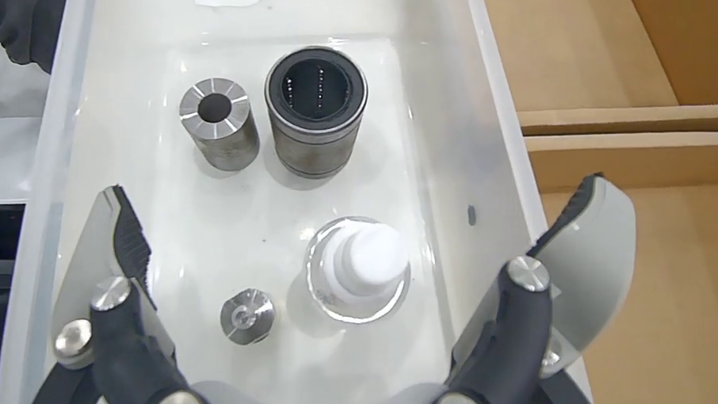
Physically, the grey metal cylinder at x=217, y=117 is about 2 in in length.
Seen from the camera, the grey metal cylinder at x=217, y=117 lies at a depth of 9 in.
